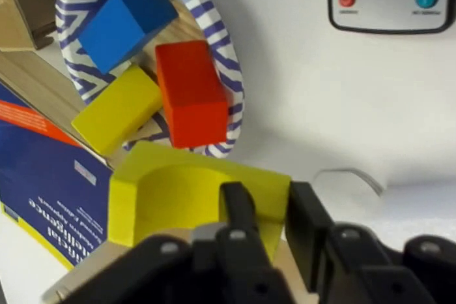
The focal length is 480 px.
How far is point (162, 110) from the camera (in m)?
0.336
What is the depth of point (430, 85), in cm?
21.5
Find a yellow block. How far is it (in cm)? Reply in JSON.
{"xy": [126, 104], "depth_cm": 32.3}
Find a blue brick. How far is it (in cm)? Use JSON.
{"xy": [135, 14], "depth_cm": 27.5}
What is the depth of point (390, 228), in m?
0.258
